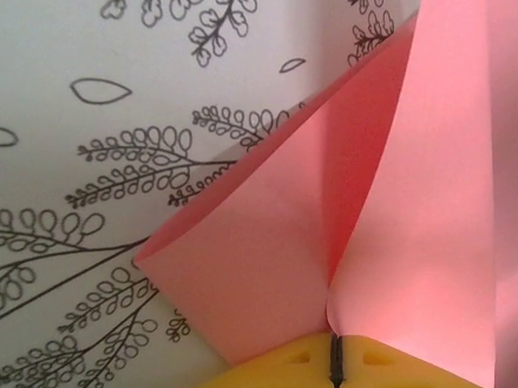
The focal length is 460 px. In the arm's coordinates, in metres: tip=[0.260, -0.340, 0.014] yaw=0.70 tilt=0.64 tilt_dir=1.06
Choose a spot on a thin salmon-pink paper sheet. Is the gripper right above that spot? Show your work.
Thin salmon-pink paper sheet: pixel (407, 215)
Where the gripper would land: (330, 353)
Error right in the image ~ 0.015 m
Error up in the image ~ 0.028 m
Image right, in the arm's axes = (cos(yaw), sin(yaw)) = (cos(0.70), sin(0.70)) = (0.765, 0.644)
Image up, in the arm's axes = (-sin(yaw), cos(yaw)) = (-0.644, 0.765)
Move = error right * image right + error up * image up = 0.015 * (0.765, 0.644) + 0.028 * (-0.644, 0.765) = (-0.007, 0.031) m
Target = tip + move = (0.260, -0.340) + (-0.007, 0.031) = (0.253, -0.309) m
Distance to move = sqrt((-0.007)**2 + 0.031**2) = 0.032 m
Lined up (within 0.02 m)? 0.032 >= 0.02, so no
